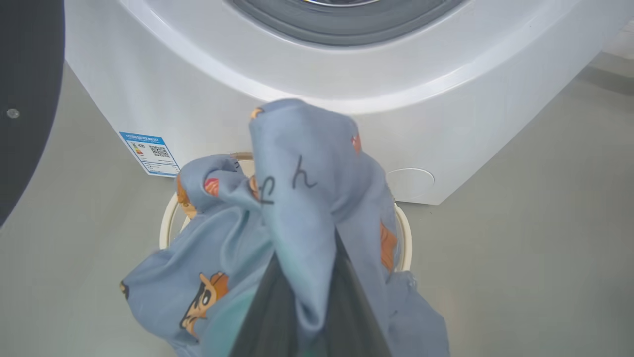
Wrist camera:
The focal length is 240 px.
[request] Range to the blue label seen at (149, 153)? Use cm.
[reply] 38.6 centimeters
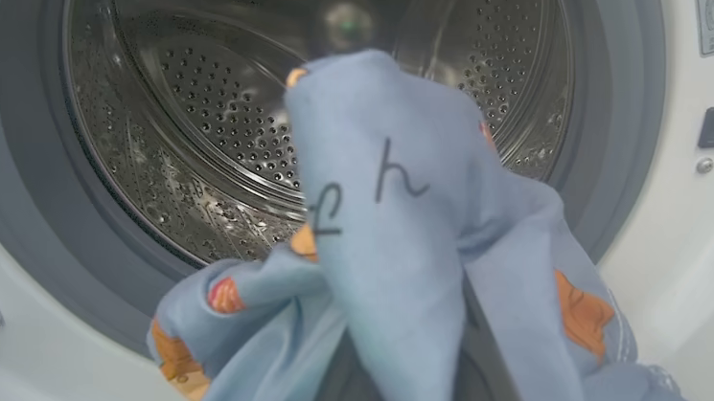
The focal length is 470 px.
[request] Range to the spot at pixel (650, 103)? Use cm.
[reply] 19.9 centimeters
